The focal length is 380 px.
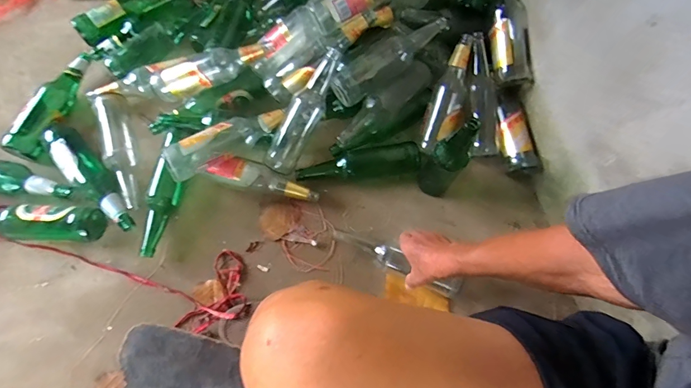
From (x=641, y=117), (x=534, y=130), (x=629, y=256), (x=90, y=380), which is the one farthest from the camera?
(x=534, y=130)

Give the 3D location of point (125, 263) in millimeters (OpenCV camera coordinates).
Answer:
(-434, 138, 754)

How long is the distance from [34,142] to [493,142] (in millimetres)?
976

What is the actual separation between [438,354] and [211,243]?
0.61 m

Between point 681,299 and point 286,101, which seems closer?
point 681,299

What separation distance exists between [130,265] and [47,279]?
15.4 centimetres

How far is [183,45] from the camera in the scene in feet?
2.98

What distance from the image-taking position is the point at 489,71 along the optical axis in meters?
0.84

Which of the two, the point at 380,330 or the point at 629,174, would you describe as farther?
the point at 629,174

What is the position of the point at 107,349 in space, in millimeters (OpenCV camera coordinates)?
(-441, 288, 709)

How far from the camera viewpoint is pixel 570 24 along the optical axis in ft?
2.19

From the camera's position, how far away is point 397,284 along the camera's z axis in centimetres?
77.7

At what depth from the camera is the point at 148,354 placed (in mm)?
497

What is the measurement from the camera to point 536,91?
2.646 ft

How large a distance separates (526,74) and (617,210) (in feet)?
1.98

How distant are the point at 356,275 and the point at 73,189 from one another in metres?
0.59

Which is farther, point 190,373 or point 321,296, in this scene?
point 190,373

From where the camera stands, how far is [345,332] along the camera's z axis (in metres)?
0.24

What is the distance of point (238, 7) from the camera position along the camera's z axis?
889mm

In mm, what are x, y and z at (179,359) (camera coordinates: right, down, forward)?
(-217, 216, 501)

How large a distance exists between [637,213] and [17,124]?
1.04m

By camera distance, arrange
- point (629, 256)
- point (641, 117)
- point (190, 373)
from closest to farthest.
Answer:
point (629, 256), point (190, 373), point (641, 117)

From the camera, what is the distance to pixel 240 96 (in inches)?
32.96
